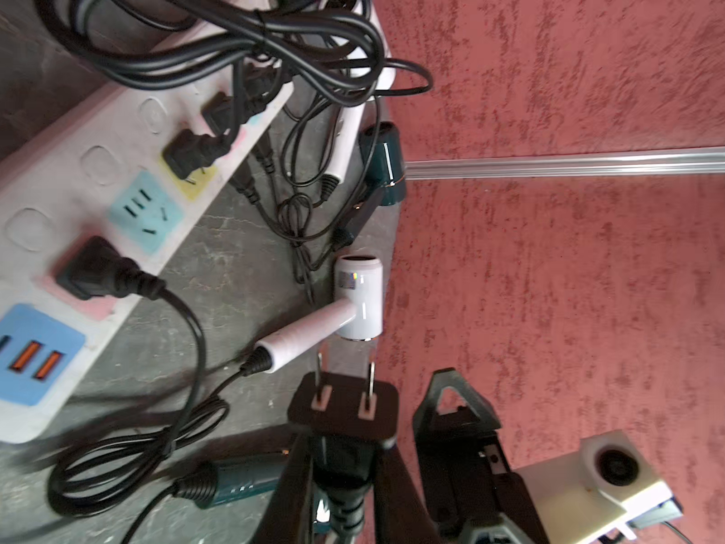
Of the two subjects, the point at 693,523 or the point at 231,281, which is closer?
the point at 231,281

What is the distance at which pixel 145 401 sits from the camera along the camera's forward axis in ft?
0.69

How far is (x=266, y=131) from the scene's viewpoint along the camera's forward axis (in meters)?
0.27

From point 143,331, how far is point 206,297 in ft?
0.18

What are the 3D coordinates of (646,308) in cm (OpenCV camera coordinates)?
(55.1, 6.7, 63.4)

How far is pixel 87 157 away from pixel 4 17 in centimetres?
6.5

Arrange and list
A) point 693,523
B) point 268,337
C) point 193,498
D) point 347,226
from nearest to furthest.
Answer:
1. point 193,498
2. point 268,337
3. point 347,226
4. point 693,523

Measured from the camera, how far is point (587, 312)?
0.66 m

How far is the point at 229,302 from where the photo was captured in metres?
0.28

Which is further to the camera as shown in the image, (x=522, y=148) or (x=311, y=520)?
(x=522, y=148)

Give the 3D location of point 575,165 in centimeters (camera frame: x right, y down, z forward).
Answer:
(47.5, -22.4, 71.8)

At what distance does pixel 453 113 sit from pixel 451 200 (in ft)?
0.72

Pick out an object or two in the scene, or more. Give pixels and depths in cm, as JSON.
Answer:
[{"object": "black two-pin plug", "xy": [342, 409], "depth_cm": 8.2}]

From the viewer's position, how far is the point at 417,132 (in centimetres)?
72.1

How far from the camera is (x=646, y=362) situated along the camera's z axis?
0.61m

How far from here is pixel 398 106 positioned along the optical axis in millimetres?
648

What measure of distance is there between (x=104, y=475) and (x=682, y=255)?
0.91 metres

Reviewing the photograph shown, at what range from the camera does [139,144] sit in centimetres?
16.2
